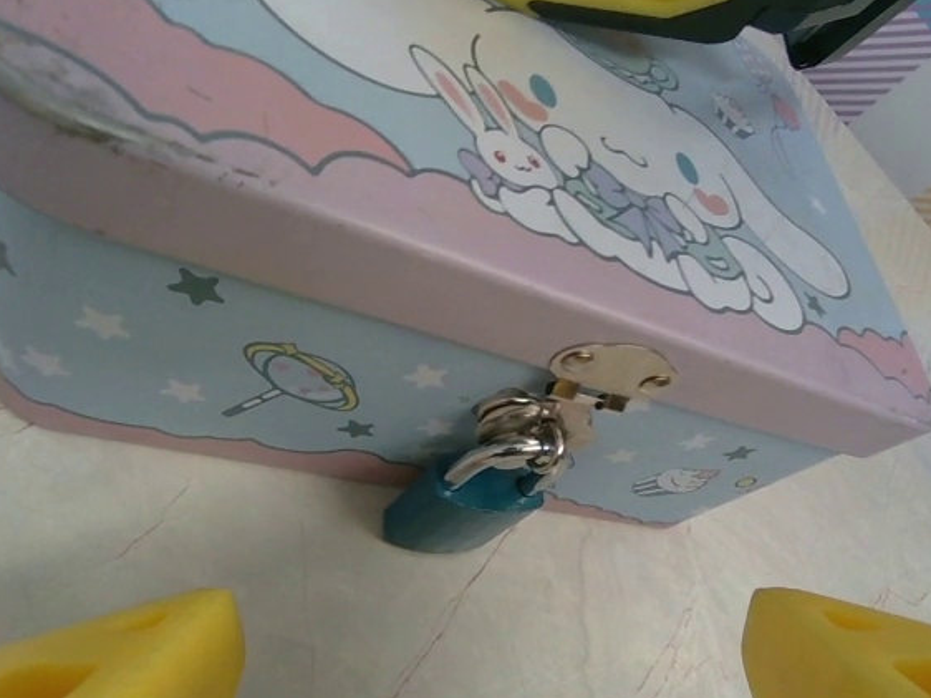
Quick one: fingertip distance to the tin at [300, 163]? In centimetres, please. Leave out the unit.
6.6
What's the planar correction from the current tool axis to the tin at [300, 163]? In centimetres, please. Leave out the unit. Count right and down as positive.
[-2.2, -6.2]
